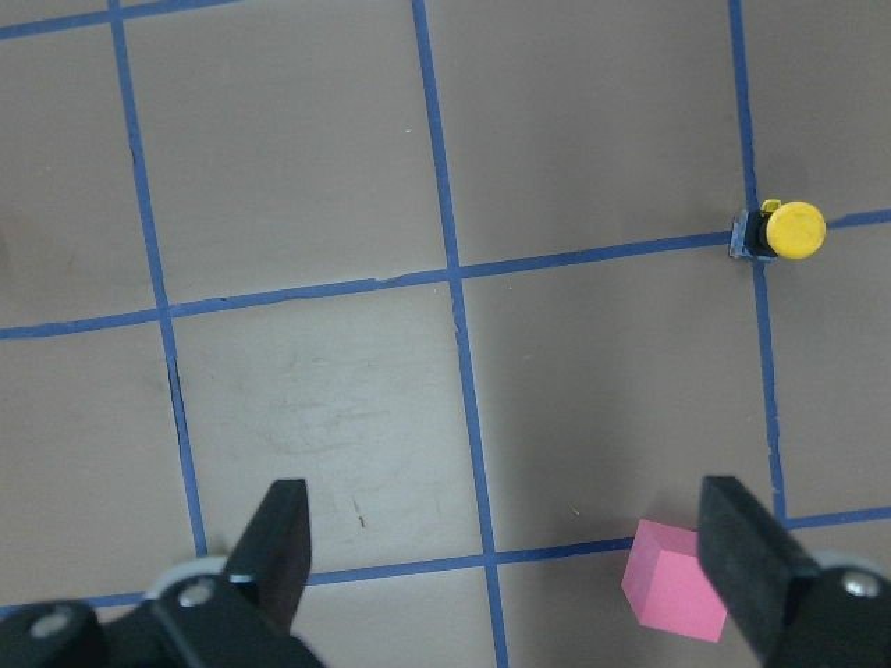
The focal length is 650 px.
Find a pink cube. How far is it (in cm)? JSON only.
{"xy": [670, 592], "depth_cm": 47.2}
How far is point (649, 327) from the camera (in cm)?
52.0
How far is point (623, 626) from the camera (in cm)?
54.0
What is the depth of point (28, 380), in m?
0.536
